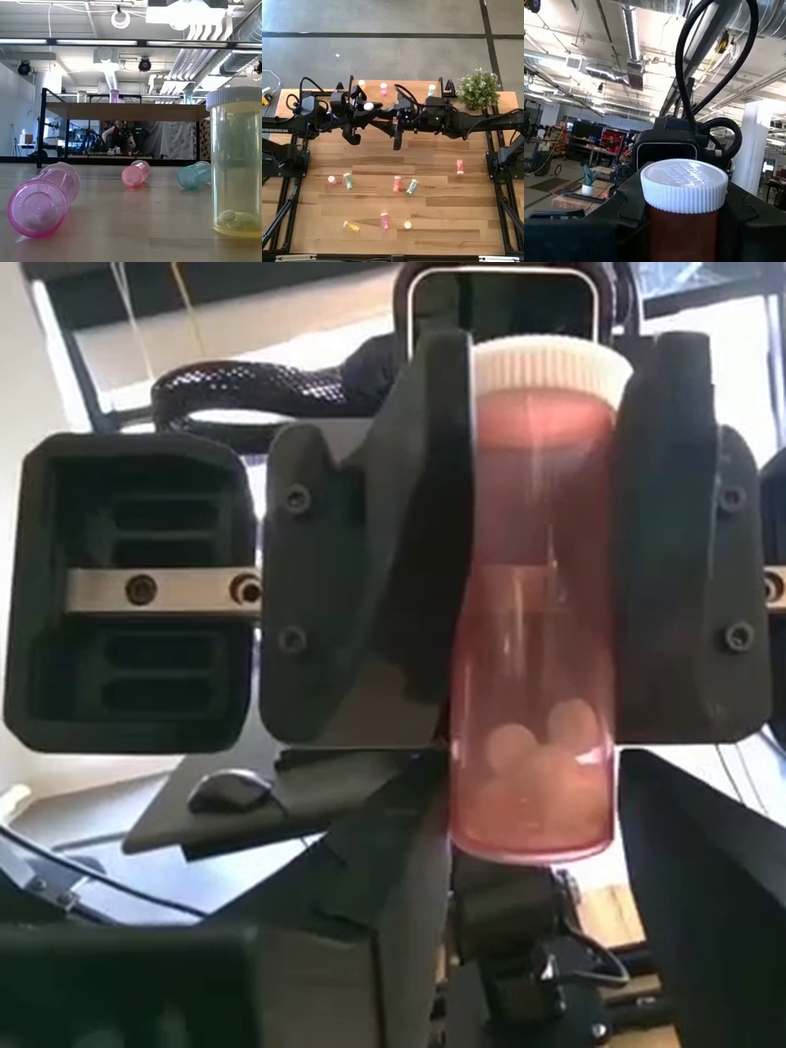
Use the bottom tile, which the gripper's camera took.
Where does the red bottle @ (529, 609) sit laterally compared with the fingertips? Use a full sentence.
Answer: The horizontal offset in the image from the tool tip to the red bottle @ (529, 609) is 0.4 cm left.
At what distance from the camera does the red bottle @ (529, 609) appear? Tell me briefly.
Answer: The red bottle @ (529, 609) is at a depth of 10.1 cm.
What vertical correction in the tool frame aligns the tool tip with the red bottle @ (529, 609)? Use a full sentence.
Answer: In the eye-in-hand camera, the up/down gap between the gripper's aim and the red bottle @ (529, 609) is 2.6 cm up.
